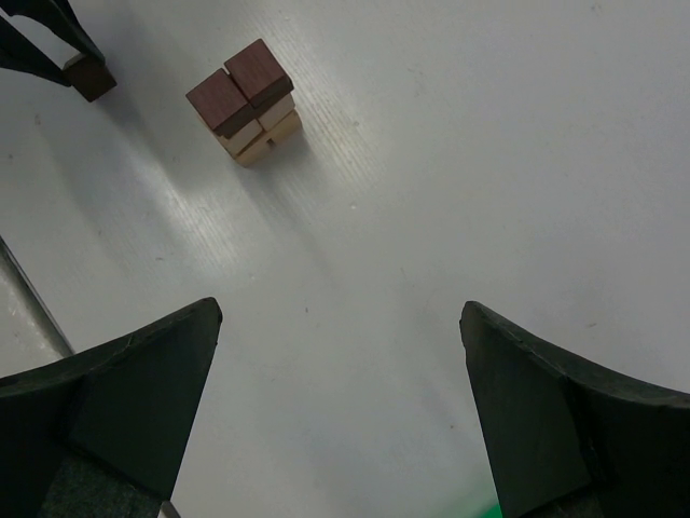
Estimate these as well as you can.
- To push the held cube at column 93, row 79 toward the tower, which side of the held cube at column 93, row 79 does my hand go on, right or left, from the camera's view?
- Left.
- If the camera swivels sideways, in which direction, left or right, does the held cube at column 93, row 79 get centred before it is lost?
- Left.
